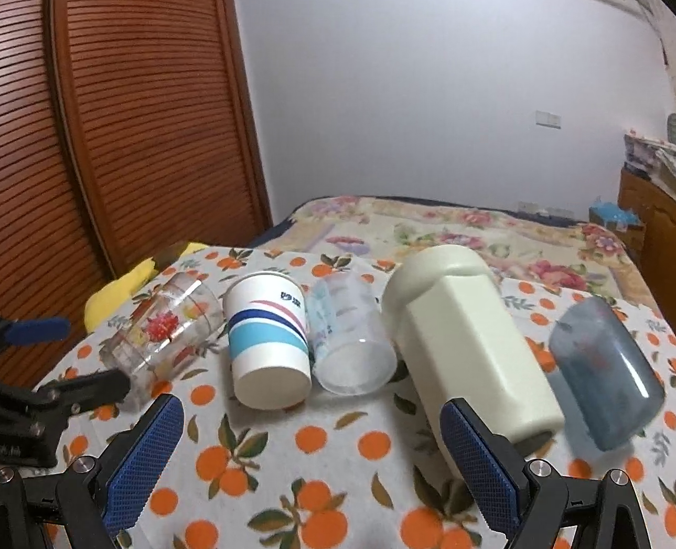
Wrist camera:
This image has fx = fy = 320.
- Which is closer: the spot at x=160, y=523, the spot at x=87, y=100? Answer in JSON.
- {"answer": "spot at x=160, y=523"}
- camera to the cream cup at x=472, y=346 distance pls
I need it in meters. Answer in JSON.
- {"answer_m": 0.154}
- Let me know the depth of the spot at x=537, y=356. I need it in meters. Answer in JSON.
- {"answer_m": 0.231}
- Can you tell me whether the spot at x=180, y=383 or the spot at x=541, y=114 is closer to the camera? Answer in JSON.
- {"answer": "spot at x=180, y=383"}
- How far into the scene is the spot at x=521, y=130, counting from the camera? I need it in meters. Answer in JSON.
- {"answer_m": 1.607}
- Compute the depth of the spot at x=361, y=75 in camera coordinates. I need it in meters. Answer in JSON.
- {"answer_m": 1.751}
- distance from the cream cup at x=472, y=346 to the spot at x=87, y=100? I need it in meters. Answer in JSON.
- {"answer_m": 0.890}
